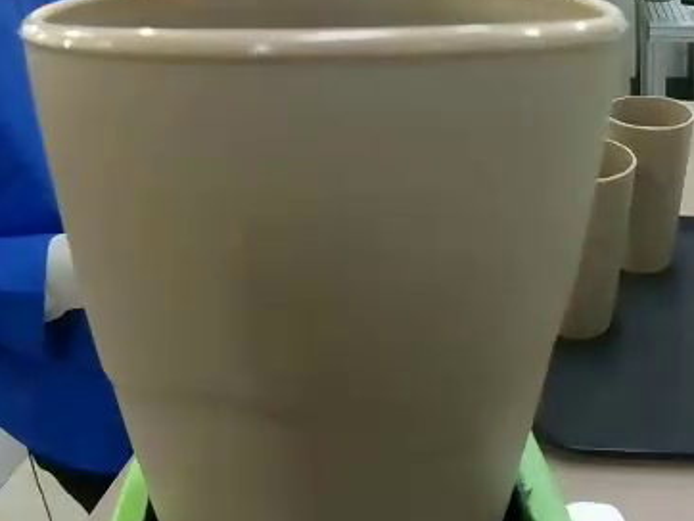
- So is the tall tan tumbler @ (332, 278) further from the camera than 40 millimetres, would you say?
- yes
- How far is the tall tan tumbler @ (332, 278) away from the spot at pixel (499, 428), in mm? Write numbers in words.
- thirty-six millimetres
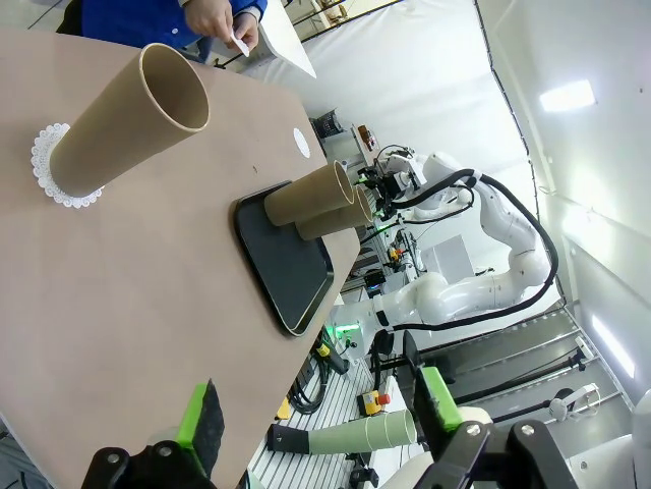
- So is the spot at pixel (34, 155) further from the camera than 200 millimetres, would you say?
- yes
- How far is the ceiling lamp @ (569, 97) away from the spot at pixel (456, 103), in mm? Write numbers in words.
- one thousand forty-one millimetres
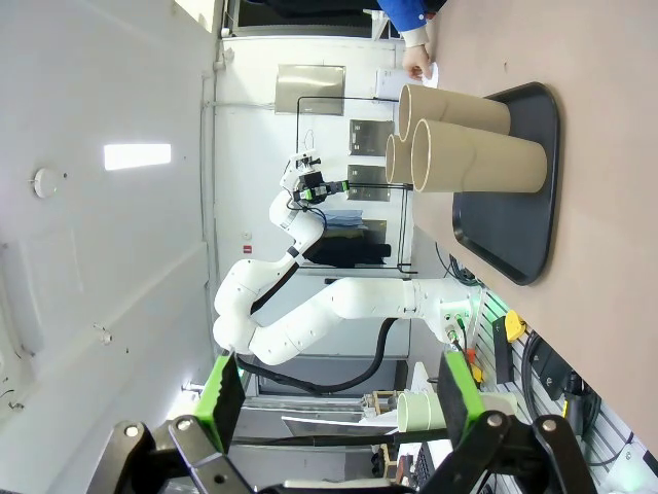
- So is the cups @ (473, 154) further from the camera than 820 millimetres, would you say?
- no
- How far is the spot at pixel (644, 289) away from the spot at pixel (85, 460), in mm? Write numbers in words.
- two thousand seven hundred thirty-seven millimetres
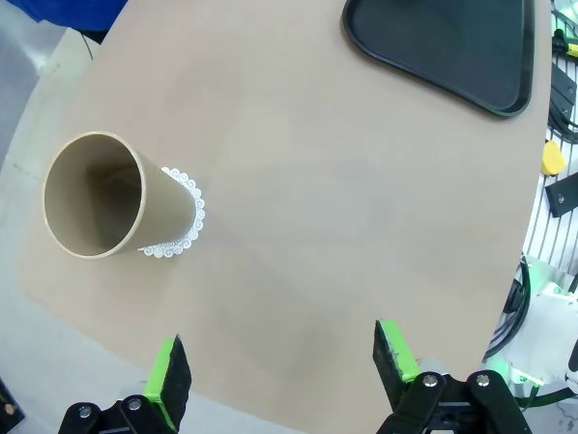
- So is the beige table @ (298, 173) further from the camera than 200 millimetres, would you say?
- yes
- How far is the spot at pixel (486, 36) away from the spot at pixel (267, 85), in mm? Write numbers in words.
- three hundred seven millimetres
